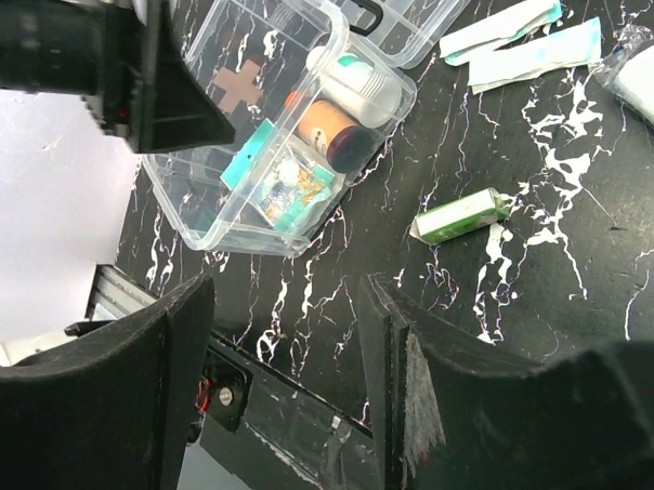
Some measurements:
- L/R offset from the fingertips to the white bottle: right 53 mm
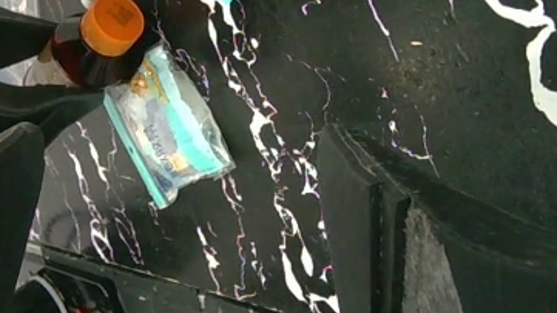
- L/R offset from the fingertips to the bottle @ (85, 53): left 55 mm
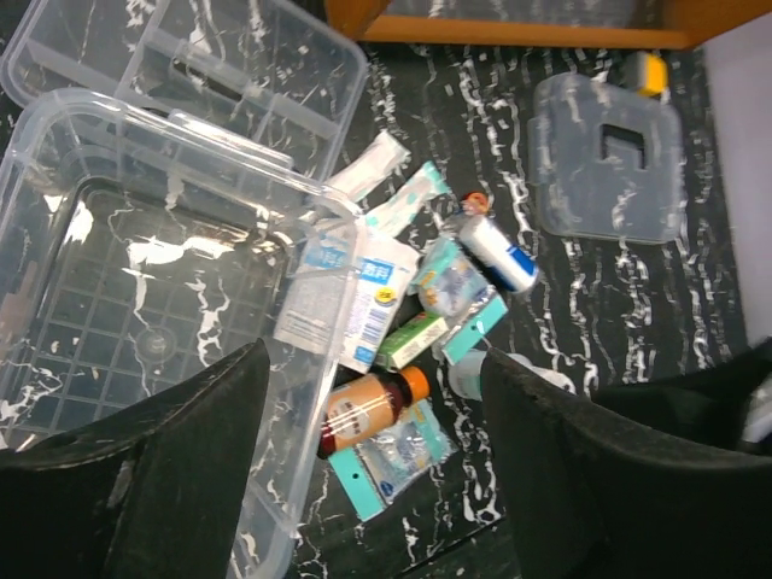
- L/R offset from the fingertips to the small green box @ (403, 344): right 21 mm
